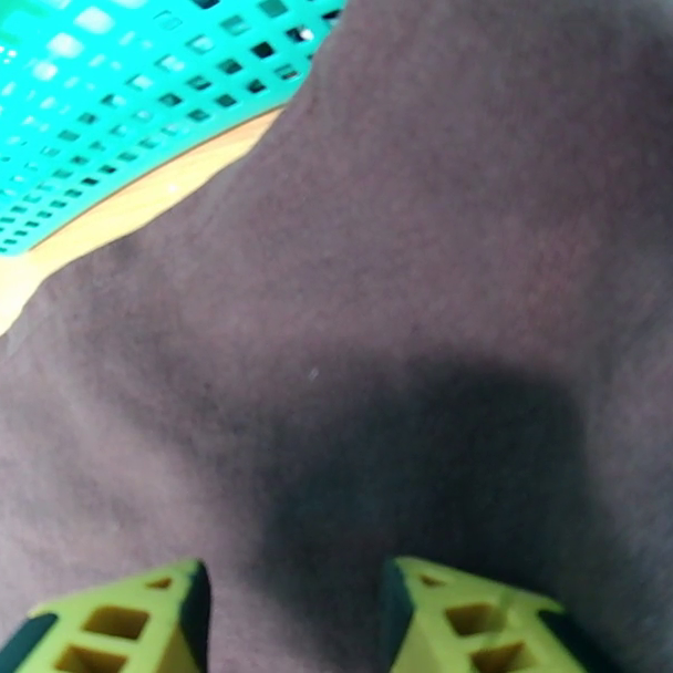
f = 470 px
The basket seen at (85, 100): left or right of the hand?
(A) left
(B) right
Answer:
(A)
In gripper-forward terms, how far away is the basket seen at (85, 100) from the tips?
(A) 15.0 cm
(B) 10.0 cm
(C) 6.7 cm
Answer:
(C)
camera image wise should i go up or down to be aiming at the basket seen at (85, 100)
(A) down
(B) up
Answer:
(B)
How far to the left or right of where the gripper is pointing is the trousers seen at (341, 331)?
Answer:
0.8 cm right
